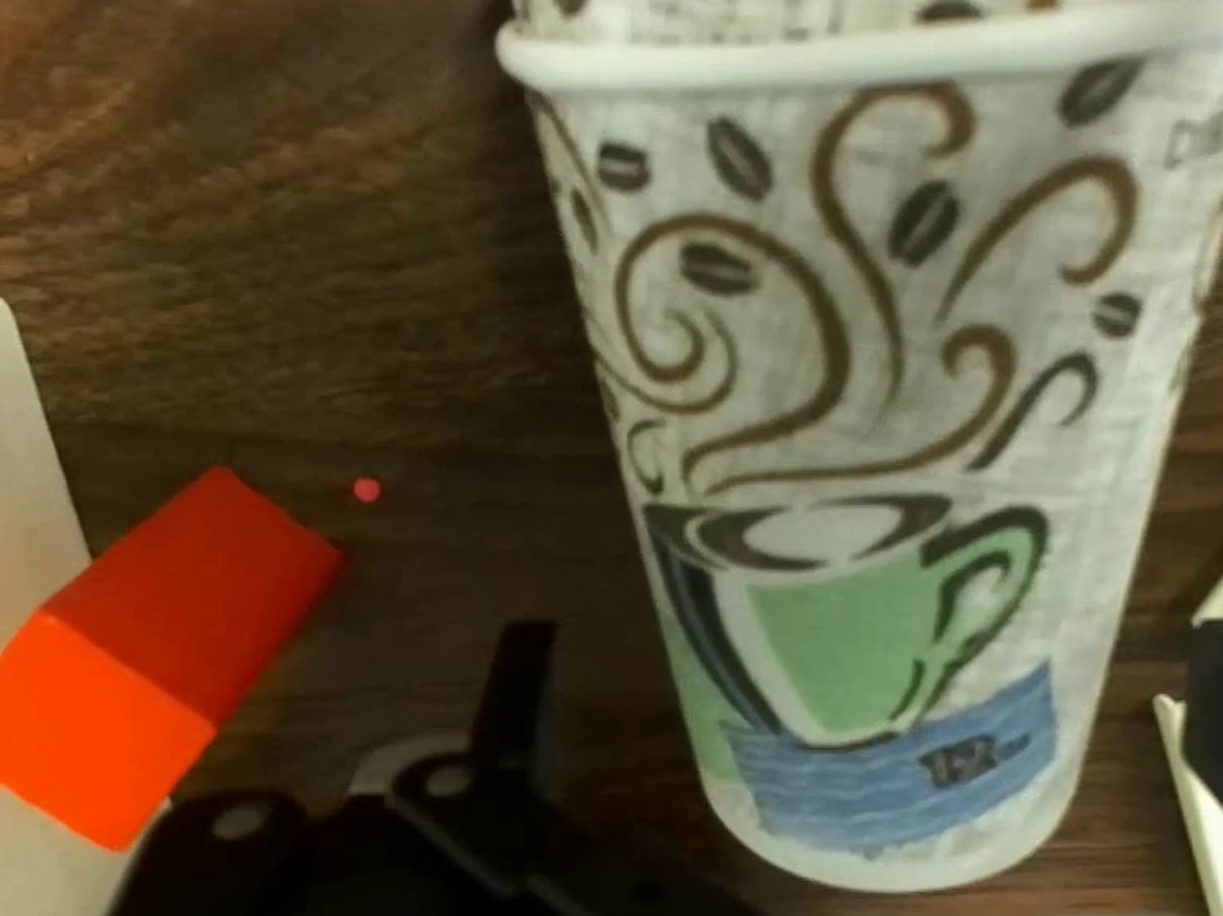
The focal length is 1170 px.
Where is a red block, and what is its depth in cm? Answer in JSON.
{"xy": [149, 653], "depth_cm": 16.1}
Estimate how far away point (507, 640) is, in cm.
14.8
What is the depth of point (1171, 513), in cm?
19.9
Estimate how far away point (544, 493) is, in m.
0.205
